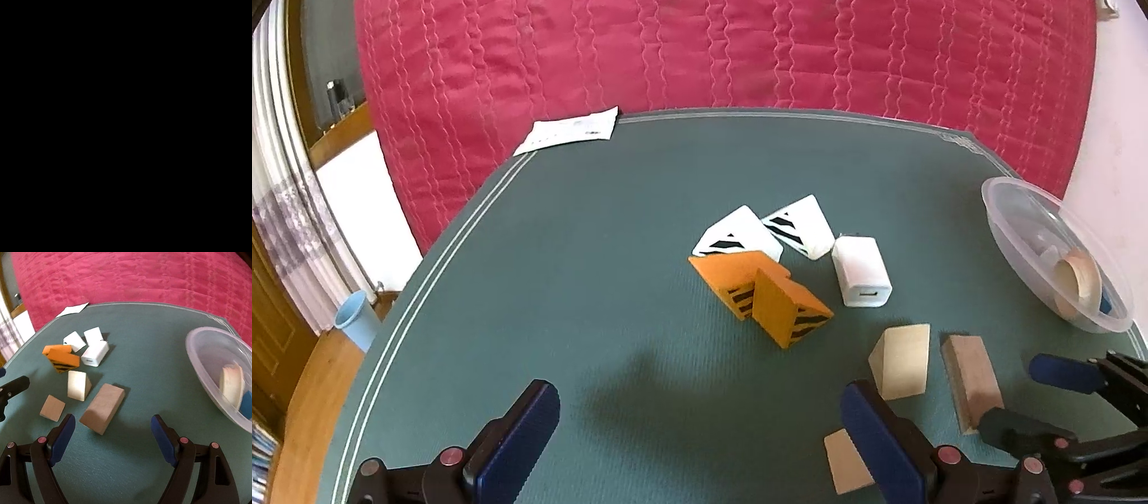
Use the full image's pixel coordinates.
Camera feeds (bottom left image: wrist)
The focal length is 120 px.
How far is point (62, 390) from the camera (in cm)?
17.6
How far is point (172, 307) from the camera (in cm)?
33.8
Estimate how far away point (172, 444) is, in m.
0.065
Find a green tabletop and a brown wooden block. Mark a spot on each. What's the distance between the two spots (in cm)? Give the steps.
Green tabletop: at (131, 333), depth ≈ 24.3 cm
Brown wooden block: at (103, 407), depth ≈ 13.2 cm
Offset in the image plane ≈ 14.5 cm
Depth offset = 24.3 − 13.2 = 11.1 cm
Distance = √(offset in the image plane² + depth offset²) = √(14.5² + 11.1²) = 18.3 cm
